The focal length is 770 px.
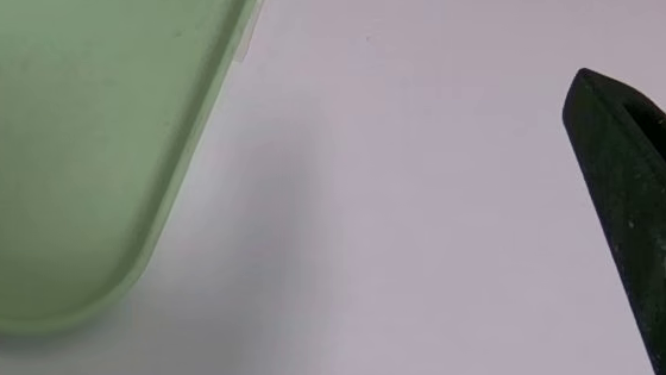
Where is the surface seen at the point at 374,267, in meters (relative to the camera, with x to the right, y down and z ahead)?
(0.011, 0.023, 0.237)

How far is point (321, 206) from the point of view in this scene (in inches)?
9.39

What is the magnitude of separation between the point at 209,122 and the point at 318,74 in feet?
0.139

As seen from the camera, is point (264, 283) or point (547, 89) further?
point (547, 89)

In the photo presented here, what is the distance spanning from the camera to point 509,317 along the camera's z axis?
246mm

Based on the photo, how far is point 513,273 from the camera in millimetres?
252

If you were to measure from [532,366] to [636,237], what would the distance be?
5.71 inches

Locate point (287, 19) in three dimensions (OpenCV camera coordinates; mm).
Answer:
(-16, -57, 261)

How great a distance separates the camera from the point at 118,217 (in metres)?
0.214

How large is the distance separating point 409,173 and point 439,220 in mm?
17

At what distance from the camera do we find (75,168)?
21.5 cm

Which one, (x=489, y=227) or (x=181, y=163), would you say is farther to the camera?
(x=489, y=227)

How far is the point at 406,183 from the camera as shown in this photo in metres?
0.252

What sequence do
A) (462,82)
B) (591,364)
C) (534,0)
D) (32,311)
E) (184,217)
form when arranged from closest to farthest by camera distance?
(32,311)
(184,217)
(591,364)
(462,82)
(534,0)

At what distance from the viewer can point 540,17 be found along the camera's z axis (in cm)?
29.9

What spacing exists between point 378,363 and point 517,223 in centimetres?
6.8

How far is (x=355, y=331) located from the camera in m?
0.227

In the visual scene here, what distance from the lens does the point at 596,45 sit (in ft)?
0.991

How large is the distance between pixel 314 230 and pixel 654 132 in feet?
0.445

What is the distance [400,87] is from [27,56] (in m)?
0.122

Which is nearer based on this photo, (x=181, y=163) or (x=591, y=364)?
(x=181, y=163)

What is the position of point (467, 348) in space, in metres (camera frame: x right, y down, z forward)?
(0.038, 0.046, 0.237)

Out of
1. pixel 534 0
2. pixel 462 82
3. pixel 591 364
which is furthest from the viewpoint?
pixel 534 0
